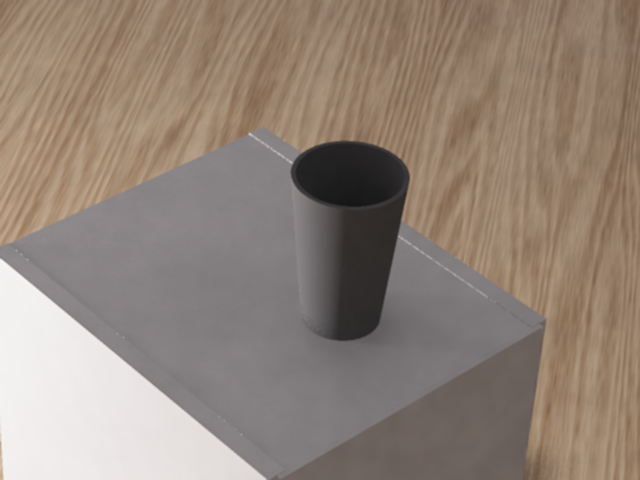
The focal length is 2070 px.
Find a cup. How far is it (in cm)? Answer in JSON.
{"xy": [346, 236], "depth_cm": 124.2}
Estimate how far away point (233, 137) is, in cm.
249.2
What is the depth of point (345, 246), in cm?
124.7
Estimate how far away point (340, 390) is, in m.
1.26
